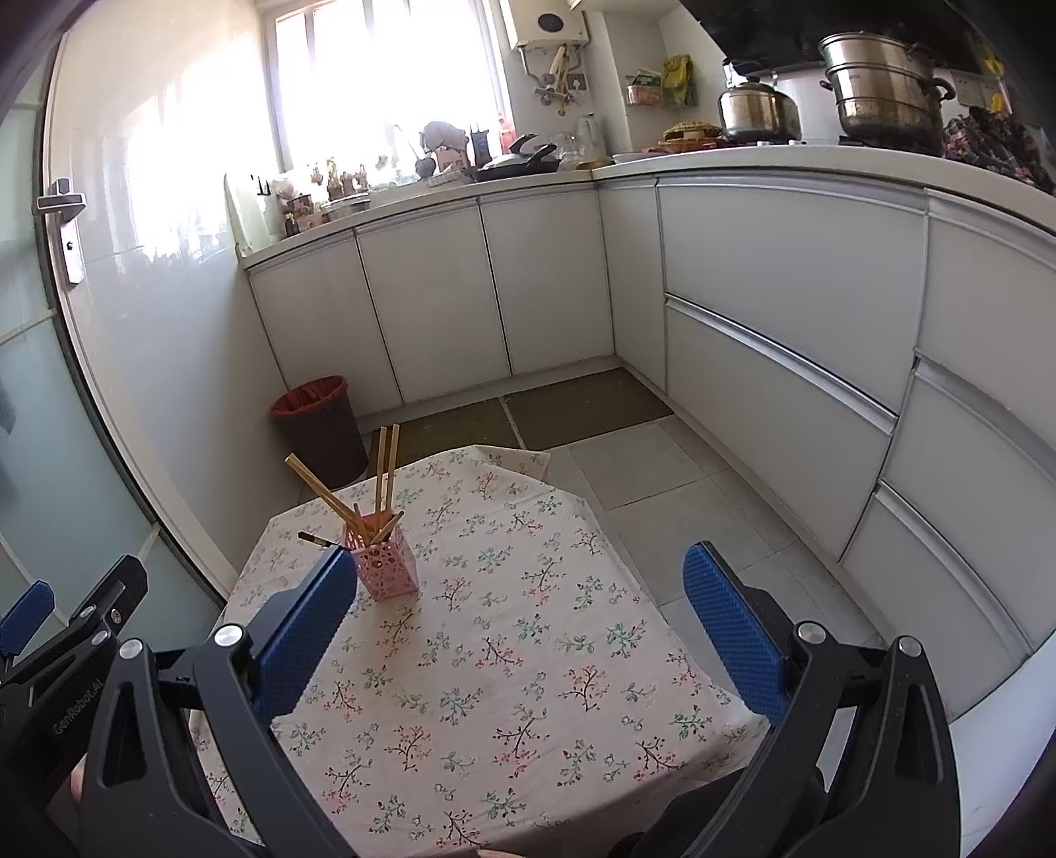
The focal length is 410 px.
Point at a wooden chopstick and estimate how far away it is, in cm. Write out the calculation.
Pixel: (394, 439)
Edge pixels: (387, 509), (395, 424)
Apparent size = sqrt((395 - 387)**2 + (509 - 424)**2) = 85 px
Physical size ~ 11.5 cm
Distance = focal length * physical size / apparent size = 410 * 11.5 / 85 = 55.5 cm
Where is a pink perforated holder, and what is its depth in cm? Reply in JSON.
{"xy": [387, 567], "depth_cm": 49.3}
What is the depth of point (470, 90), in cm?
137.6
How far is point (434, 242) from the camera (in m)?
1.170
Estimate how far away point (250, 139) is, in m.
1.021
